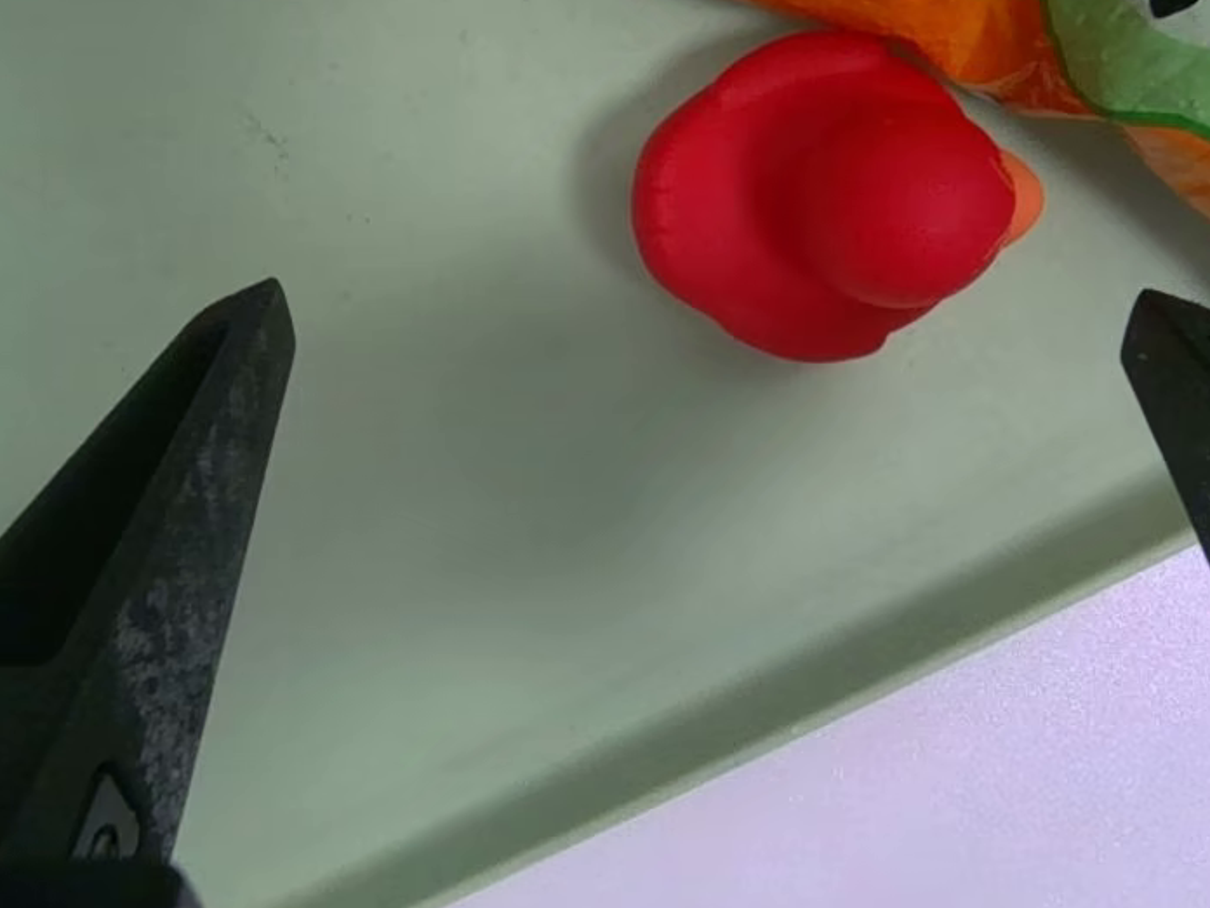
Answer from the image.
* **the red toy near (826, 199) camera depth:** 14 centimetres
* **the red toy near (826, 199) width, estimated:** 4 centimetres
